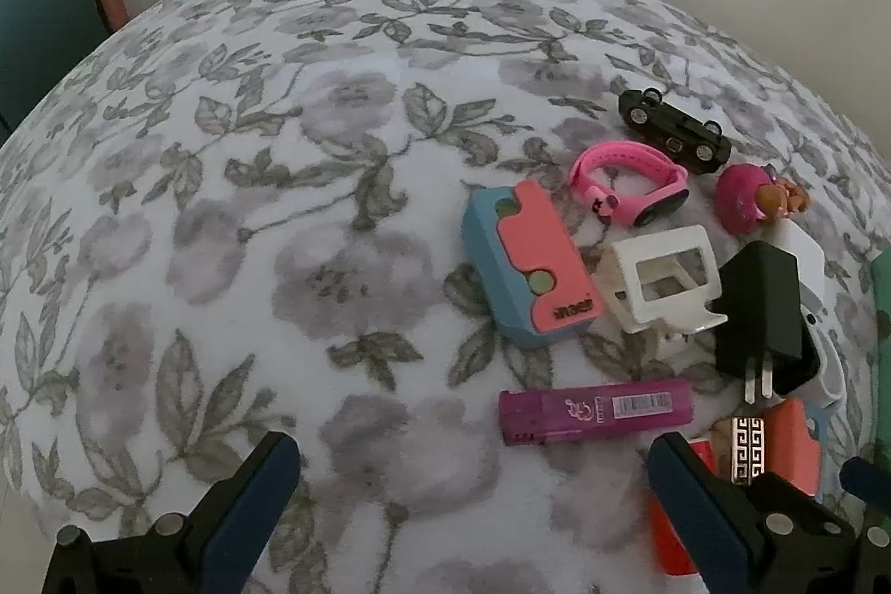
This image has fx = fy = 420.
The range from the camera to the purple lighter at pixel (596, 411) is 14.9 centimetres.
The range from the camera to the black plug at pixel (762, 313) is 14.3 centimetres.
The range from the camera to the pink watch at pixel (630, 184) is 21.1 centimetres.
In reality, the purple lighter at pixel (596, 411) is 2.0 centimetres wide.
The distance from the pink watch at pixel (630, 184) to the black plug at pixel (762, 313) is 10.5 centimetres.
